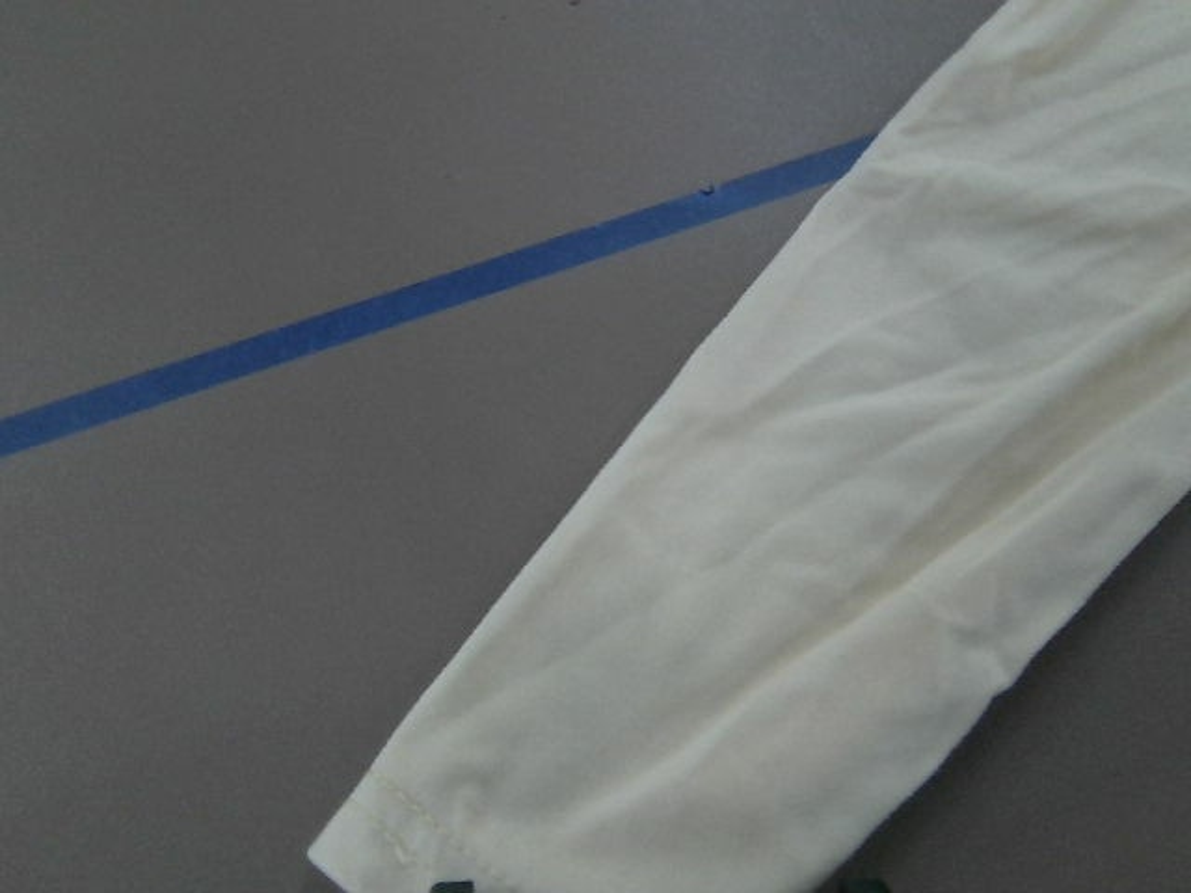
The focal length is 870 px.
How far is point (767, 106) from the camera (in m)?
0.236
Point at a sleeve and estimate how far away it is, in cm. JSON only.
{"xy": [920, 441], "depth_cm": 19.4}
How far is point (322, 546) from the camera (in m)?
0.191
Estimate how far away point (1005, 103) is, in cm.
23.2
